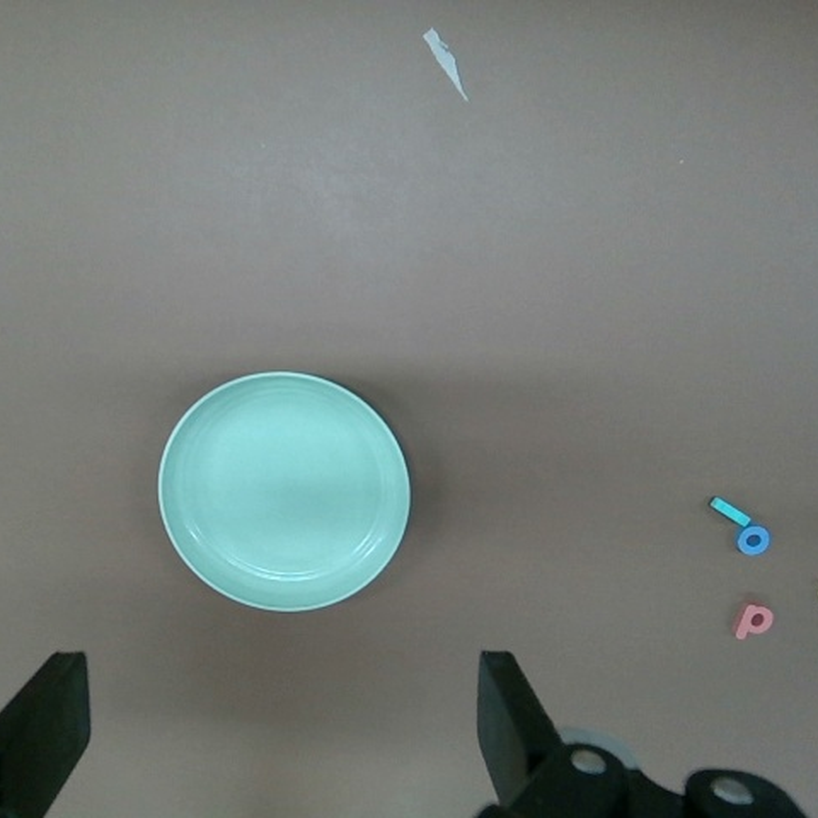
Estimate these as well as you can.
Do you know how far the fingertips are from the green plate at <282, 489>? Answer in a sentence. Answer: The separation between the fingertips and the green plate at <282, 489> measures 37.5 cm.
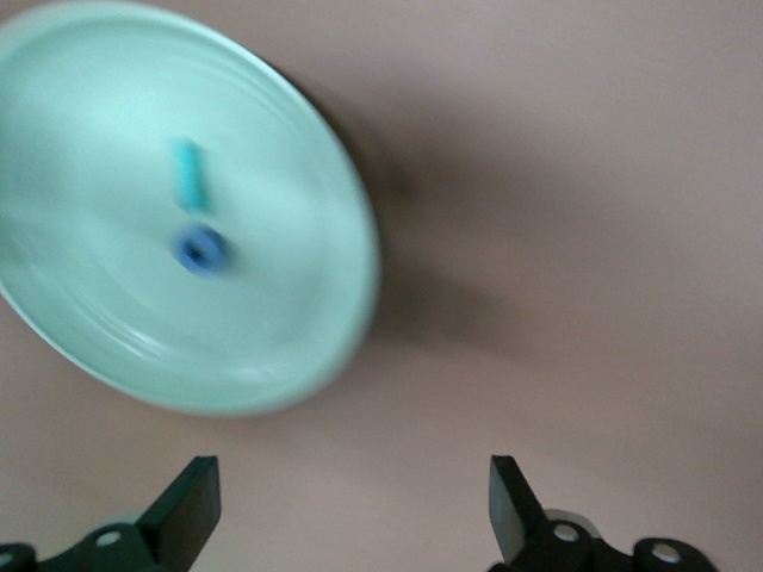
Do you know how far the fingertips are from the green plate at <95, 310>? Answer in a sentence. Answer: The separation between the fingertips and the green plate at <95, 310> measures 18.3 cm.
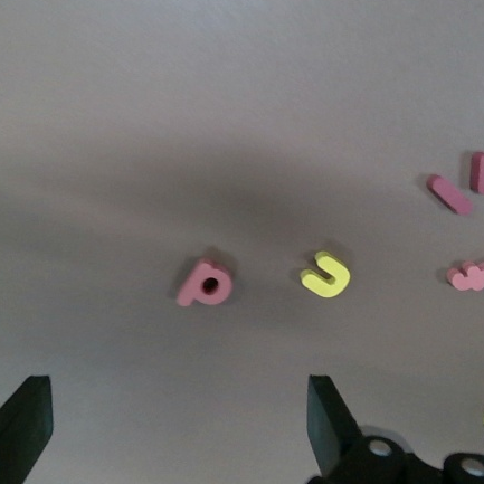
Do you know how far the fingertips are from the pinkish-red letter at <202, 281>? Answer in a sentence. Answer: The separation between the fingertips and the pinkish-red letter at <202, 281> measures 9.6 cm.
